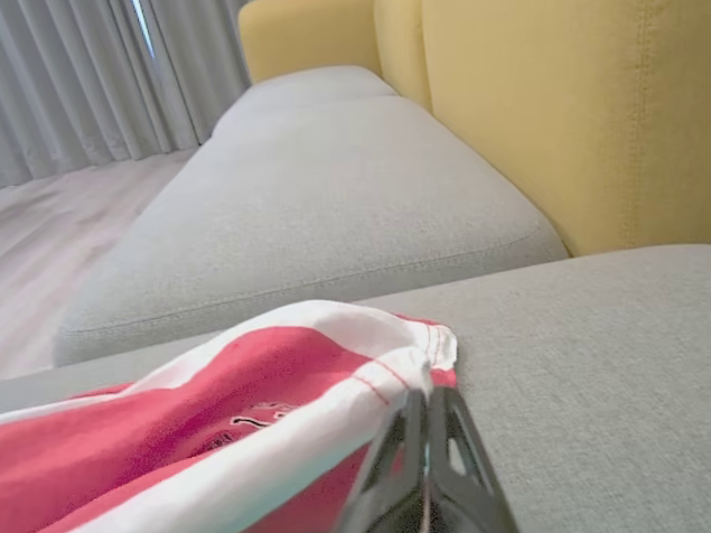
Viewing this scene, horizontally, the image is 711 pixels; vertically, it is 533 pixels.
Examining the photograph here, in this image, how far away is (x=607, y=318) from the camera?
1.034 ft

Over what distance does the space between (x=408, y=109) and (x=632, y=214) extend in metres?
0.779

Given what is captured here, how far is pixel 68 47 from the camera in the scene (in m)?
3.356

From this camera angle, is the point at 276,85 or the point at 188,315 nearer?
the point at 188,315

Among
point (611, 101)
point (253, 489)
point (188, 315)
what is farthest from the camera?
point (188, 315)

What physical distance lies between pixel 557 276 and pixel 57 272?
1.833 m

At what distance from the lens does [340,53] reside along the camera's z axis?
2609mm

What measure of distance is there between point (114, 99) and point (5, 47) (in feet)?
1.915

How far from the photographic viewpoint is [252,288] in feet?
1.857

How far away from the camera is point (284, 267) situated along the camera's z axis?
22.72 inches

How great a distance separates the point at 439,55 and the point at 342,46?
4.656 feet

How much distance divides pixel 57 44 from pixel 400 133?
10.128ft

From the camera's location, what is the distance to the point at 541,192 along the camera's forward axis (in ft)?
2.213

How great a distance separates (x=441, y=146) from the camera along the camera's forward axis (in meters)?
0.893

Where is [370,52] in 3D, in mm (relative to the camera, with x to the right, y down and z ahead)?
(74, -916, 2587)

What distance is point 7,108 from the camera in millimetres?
3453

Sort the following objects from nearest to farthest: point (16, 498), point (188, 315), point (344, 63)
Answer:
1. point (16, 498)
2. point (188, 315)
3. point (344, 63)

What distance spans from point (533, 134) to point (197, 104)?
313.8 cm

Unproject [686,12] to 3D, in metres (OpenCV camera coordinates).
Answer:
(0.263, -0.202, 0.444)

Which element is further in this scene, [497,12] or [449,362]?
[497,12]

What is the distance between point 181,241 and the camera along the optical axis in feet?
2.177

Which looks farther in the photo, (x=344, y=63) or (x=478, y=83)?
(x=344, y=63)

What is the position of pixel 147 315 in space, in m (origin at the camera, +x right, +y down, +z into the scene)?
(-0.202, 0.050, 0.567)
